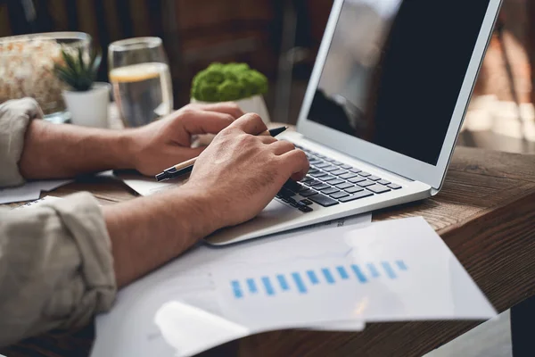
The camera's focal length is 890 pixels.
more distant of the white paper near (350, 277) / the laptop keyboard near (332, 184) - The laptop keyboard.
more distant of the glass of water near (140, 79) / the pen near (192, 161) - The glass of water.
the glass of water near (140, 79) size along longest axis - 118 mm.
object length the pen near (192, 161) - 152 mm.
the glass of water near (140, 79) span across - 82 mm.
the pen near (192, 161) real width - 13 mm.
